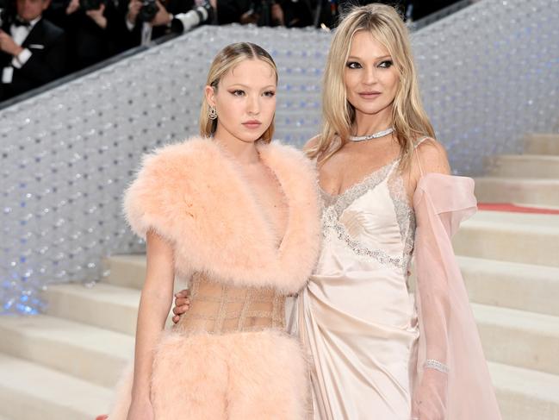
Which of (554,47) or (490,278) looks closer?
(490,278)

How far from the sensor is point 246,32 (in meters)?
6.41

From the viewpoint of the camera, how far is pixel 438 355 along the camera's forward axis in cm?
255

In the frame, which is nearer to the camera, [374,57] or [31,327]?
[374,57]

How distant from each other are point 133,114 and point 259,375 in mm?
4059

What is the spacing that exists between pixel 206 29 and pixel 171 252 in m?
4.16

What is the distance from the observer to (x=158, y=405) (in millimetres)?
2389

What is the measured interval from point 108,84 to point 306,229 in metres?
3.84

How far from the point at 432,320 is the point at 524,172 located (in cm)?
411

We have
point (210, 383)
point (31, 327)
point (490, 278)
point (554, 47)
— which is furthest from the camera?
point (554, 47)

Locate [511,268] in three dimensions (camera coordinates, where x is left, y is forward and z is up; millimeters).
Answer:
(-1147, 4602, -290)

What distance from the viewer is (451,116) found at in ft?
22.0

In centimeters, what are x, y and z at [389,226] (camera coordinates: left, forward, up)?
(-32, 268, -5)

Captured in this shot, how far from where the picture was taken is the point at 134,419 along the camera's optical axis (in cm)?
239

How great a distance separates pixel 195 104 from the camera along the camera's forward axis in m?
6.43

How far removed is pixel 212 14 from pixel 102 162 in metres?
1.39

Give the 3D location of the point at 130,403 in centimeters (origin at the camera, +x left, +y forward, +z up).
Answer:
(40, 250, -52)

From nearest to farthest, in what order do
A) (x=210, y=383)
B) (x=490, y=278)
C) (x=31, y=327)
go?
1. (x=210, y=383)
2. (x=490, y=278)
3. (x=31, y=327)

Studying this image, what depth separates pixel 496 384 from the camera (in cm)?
371

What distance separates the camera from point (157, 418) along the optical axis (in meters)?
2.38

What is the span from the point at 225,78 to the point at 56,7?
16.2 ft

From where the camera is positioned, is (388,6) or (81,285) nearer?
(388,6)

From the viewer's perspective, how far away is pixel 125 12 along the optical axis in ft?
23.2
